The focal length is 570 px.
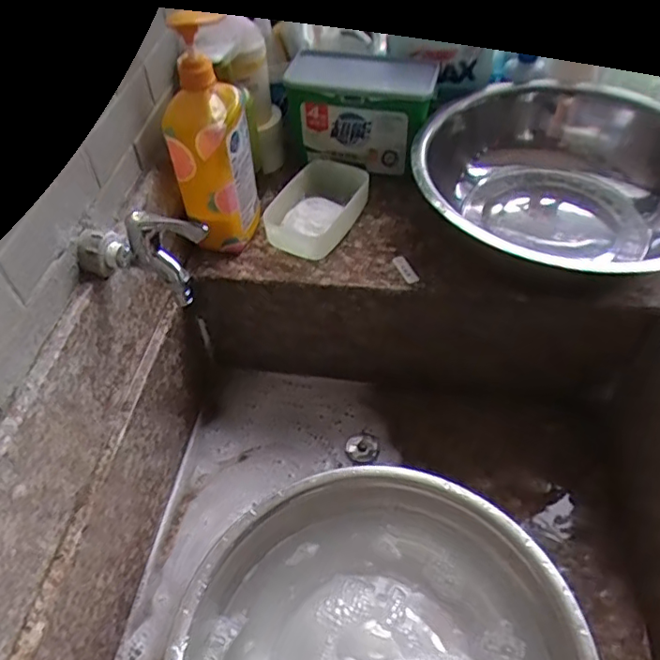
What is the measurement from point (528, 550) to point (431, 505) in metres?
0.108

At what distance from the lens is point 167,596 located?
0.647 m

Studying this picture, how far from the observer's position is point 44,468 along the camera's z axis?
0.455 m

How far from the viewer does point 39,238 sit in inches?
17.54

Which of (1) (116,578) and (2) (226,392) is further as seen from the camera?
(2) (226,392)

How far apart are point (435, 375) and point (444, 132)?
0.300m

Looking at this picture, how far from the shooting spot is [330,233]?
26.44 inches

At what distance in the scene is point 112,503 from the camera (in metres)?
0.568

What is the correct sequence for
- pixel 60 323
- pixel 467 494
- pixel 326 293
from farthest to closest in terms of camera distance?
1. pixel 326 293
2. pixel 467 494
3. pixel 60 323

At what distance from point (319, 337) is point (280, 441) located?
0.486 feet

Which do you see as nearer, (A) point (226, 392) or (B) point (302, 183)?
(B) point (302, 183)

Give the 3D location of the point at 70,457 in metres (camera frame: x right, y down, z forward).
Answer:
(-0.222, 0.109, 0.491)

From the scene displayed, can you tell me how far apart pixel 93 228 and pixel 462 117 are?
0.412 metres

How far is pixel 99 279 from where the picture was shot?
515 millimetres

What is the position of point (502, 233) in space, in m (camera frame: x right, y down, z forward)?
(0.232, -0.129, 0.771)

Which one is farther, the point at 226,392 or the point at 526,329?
the point at 226,392

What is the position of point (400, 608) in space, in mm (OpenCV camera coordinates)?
(72, 282, 581)

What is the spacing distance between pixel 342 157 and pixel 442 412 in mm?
363

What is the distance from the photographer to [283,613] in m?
0.577

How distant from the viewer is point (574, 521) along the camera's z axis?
68.4 cm

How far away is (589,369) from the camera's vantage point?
69.0 cm

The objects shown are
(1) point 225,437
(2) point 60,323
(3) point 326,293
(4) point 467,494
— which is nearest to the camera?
(2) point 60,323

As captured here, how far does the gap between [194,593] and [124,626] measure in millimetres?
147
